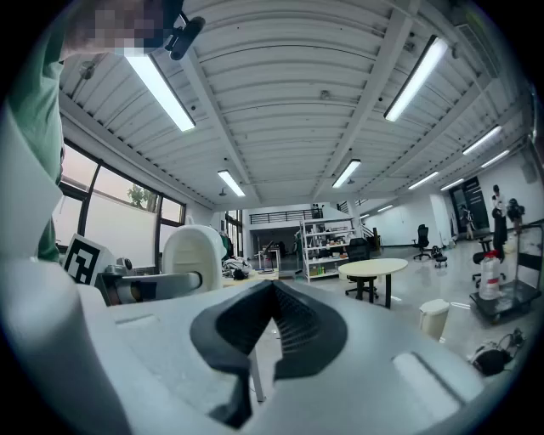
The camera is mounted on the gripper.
farther target (the spot at pixel x=248, y=183, the spot at pixel x=349, y=132): the spot at pixel x=248, y=183
farther target (the spot at pixel x=345, y=106, the spot at pixel x=363, y=159): the spot at pixel x=363, y=159
farther target (the spot at pixel x=246, y=208, the spot at pixel x=381, y=285): the spot at pixel x=246, y=208
depth of the spot at pixel x=286, y=148: 216 centimeters
